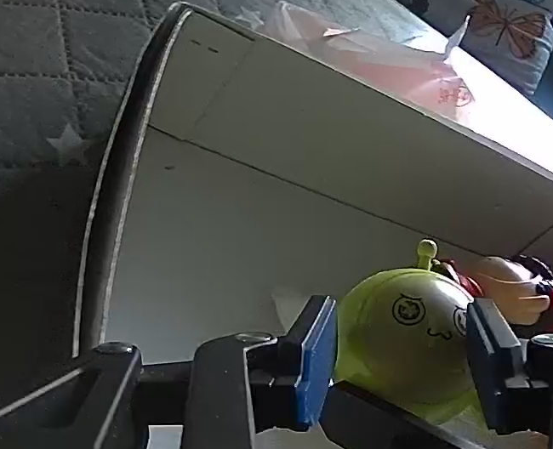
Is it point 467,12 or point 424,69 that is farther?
point 467,12

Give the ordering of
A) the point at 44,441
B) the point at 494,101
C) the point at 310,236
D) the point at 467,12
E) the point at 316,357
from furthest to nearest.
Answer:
the point at 467,12 > the point at 494,101 > the point at 310,236 > the point at 316,357 > the point at 44,441

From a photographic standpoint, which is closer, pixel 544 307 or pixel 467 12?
pixel 544 307

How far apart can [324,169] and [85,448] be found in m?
0.25

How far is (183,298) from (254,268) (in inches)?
1.56

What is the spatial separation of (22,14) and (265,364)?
0.26 meters

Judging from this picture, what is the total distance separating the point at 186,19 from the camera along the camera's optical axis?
236 mm

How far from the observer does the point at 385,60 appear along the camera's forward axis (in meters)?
0.31

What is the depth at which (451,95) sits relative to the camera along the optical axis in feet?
1.12

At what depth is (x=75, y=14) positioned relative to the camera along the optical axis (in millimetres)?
319

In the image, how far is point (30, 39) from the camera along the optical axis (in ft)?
0.96

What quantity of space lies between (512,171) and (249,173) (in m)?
0.14

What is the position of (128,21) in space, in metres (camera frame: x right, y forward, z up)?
(-0.087, 0.338, 0.111)

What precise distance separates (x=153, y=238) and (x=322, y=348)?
142 millimetres

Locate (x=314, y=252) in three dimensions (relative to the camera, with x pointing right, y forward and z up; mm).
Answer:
(17, 295, -13)

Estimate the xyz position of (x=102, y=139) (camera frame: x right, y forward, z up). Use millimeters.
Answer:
(-81, 281, 37)

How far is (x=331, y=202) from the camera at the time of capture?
12.68 inches

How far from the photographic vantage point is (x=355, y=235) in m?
0.32

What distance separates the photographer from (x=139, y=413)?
99 mm

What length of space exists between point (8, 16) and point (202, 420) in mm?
278

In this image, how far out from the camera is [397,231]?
335 mm

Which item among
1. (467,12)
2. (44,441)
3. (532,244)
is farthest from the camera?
(467,12)

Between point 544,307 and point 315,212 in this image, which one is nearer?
point 544,307
